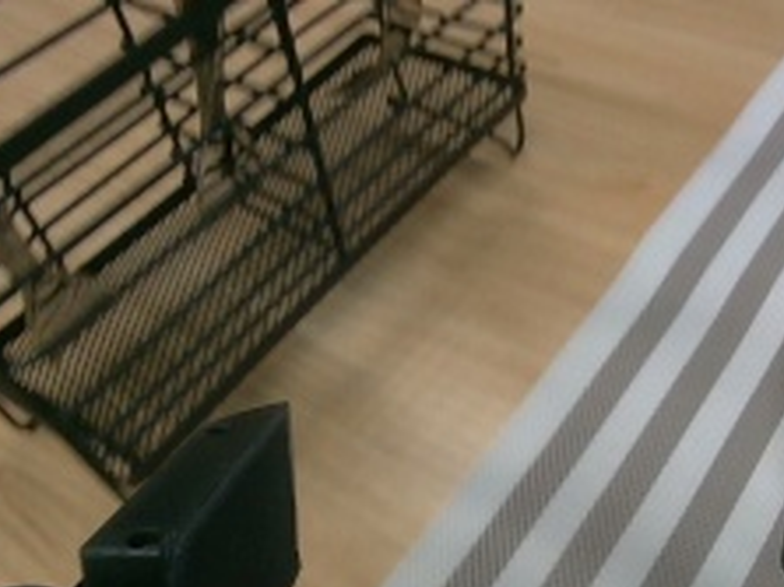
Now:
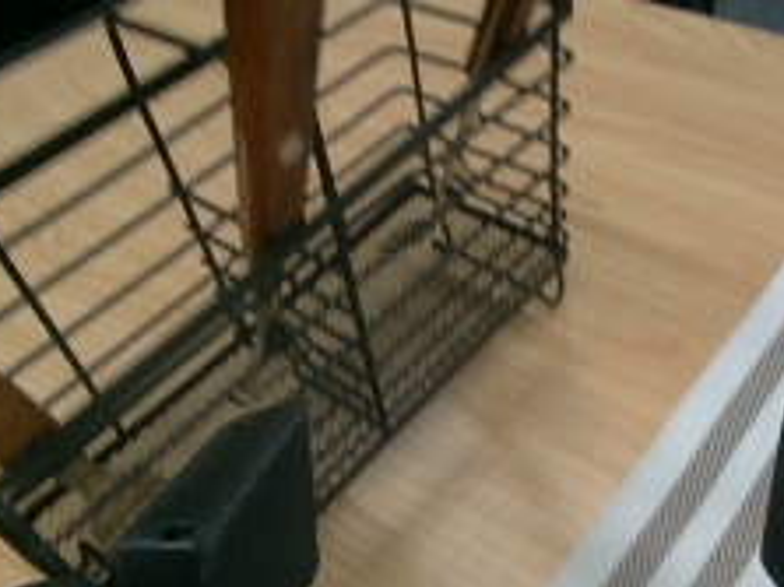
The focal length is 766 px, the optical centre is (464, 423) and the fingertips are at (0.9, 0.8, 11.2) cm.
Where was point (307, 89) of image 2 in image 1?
out of view
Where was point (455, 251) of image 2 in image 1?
[409, 104]
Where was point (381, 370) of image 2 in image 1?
[341, 216]
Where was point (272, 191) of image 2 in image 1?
out of view
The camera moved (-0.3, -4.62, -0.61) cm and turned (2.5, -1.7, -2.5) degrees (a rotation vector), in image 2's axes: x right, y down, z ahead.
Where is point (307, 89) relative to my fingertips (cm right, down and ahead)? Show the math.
Same point in image 1: out of view, so can't triangulate
Depth by eye ≈ 13.6 cm
Right of the camera = (x − centre x) × depth ÷ focal length = (307 − 464) × 13.6 ÷ 766 = -2.8 cm
Down from the camera = (y − centre y) × depth ÷ focal length = (89 − 423) × 13.6 ÷ 766 = -5.9 cm
From the fingertips = (right, down, depth) − fingertips = (-2.8, -5.9, 13.6) − (0.9, 0.8, 11.2) = (-3.7, -6.7, 2.4) cm
Between the fingers? no
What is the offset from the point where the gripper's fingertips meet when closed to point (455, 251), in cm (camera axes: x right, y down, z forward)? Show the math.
Same point in image 1: (409, 104)
Lens distortion: small
Corrected for the turn = (409, 104) rotated by (-2.5, 1.7, 2.5) degrees = (446, 141)
Disparity in y = 141 − 251 = -110 px
Pixels from centre = 141 − 423 = -282 px
Depth = (focal length × move down − pixels from centre × move ahead) ÷ disparity = (766 × (-4.62) − (-282) × (-0.61)) ÷ (-110) = (-3538.92 − 172.02) ÷ (-110) = -3710.94 ÷ (-110) = 33.7 cm
Right of the camera = (x − centre x) × depth ÷ focal length = (455 − 464) × 33.7 ÷ 766 = -0.4 cm
Down from the camera = (y − centre y) × depth ÷ focal length = (251 − 423) × 33.7 ÷ 766 = -7.6 cm
From the fingertips = (right, down, depth) − fingertips = (-0.4, -7.6, 33.7) − (0.9, 0.8, 11.2) = (-1.3, -8.4, 22.5) cm
Between the fingers? no
